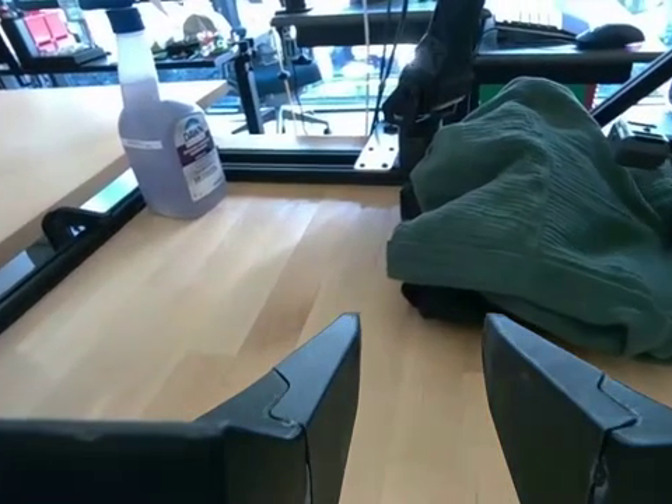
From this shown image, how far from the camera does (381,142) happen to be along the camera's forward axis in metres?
0.68

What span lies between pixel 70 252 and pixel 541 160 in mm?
509

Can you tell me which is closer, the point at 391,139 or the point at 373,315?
the point at 373,315

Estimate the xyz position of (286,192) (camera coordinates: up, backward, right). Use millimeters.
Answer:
(81, -626, -67)

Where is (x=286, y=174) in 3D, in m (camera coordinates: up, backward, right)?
(0.110, -0.650, -0.069)

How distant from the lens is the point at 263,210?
59.3 cm

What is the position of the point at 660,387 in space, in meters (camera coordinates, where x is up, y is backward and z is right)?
(-0.098, -0.310, 0.235)

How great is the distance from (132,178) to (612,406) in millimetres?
724

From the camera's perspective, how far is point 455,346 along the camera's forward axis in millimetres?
367

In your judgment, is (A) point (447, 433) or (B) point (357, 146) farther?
(B) point (357, 146)

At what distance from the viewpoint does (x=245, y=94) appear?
2245mm

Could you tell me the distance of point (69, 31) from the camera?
2482 mm

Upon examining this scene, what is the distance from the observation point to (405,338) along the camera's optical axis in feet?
1.25

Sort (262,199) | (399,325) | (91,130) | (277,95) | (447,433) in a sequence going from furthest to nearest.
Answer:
(277,95) > (91,130) > (262,199) > (399,325) > (447,433)

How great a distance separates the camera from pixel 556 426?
6.6 centimetres

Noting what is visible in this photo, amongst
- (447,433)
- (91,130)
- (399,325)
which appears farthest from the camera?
(91,130)

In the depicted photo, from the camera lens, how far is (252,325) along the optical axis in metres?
0.42

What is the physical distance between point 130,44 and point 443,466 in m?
0.51

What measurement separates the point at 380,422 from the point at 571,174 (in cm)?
26.4

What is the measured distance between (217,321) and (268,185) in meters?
0.27

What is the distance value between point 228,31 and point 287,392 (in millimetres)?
2235

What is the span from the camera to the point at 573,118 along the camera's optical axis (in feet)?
1.33
